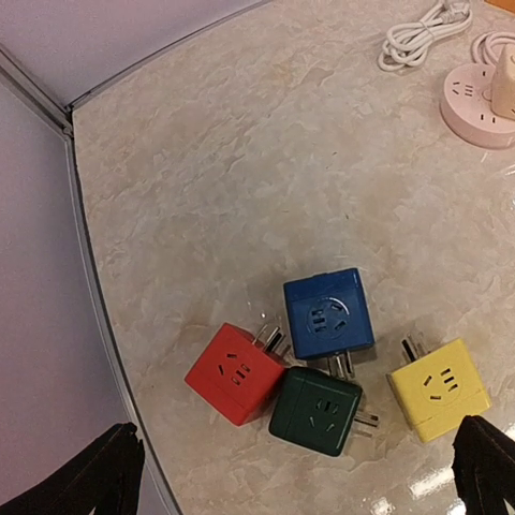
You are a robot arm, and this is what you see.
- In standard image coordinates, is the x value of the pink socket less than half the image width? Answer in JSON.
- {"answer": "no"}
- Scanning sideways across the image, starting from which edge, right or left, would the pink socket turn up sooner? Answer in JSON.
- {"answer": "right"}
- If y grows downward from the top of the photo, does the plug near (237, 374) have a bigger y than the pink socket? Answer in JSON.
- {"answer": "yes"}
